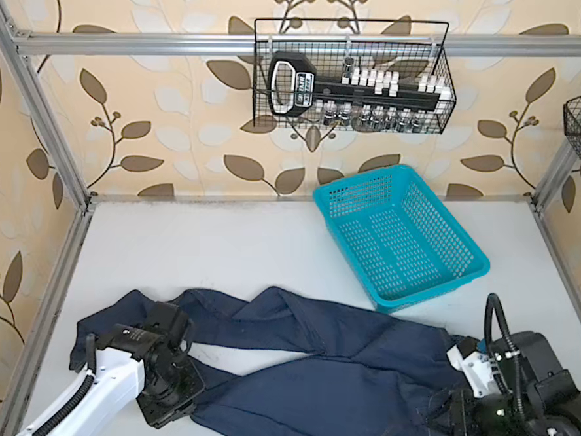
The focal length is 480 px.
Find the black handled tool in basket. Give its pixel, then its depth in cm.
(292, 77), 84.2 cm
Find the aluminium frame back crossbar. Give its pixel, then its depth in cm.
(25, 46), 93.1 cm
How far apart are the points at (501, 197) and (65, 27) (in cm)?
108.2
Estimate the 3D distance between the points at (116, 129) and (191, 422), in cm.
67.8
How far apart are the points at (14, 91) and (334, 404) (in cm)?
88.7
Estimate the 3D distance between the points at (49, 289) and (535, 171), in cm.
121.0
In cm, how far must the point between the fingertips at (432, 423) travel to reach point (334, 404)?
18.0
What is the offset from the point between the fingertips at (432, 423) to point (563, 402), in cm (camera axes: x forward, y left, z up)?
-20.6, -8.1, 9.8
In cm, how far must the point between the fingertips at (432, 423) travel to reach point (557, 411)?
24.3
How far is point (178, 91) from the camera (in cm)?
102.5
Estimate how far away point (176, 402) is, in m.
0.734
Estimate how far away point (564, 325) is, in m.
1.014
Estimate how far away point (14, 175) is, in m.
1.012
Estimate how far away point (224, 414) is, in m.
0.844
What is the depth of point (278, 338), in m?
0.972
